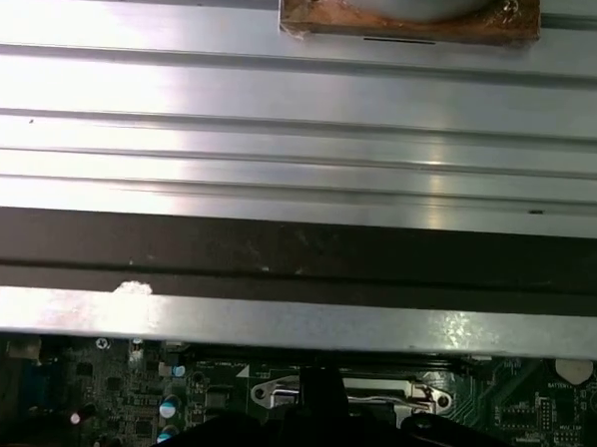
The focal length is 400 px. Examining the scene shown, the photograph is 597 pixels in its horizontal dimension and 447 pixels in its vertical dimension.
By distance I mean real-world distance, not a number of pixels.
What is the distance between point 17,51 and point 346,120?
203 mm

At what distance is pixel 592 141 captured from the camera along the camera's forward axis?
243 mm

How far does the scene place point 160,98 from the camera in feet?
0.78

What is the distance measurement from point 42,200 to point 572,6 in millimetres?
348

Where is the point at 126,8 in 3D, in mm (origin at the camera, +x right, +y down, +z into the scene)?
(-106, -132, 242)

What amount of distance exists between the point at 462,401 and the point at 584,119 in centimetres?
18.6

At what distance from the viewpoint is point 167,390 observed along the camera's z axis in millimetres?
199

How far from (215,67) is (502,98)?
17.7 centimetres

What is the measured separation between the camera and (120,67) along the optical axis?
239mm

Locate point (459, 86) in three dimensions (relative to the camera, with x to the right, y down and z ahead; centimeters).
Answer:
(9.9, -8.4, 24.3)

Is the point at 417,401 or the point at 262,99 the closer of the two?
the point at 417,401

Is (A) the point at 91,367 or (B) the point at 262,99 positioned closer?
(A) the point at 91,367

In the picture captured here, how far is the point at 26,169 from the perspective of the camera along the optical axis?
9.32 inches

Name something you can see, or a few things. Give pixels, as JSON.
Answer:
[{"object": "case wall", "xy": [300, 316]}]

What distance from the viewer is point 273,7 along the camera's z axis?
24.4 cm

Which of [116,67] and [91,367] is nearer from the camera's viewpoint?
[91,367]

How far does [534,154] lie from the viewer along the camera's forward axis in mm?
243

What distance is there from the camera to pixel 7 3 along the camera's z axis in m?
0.24
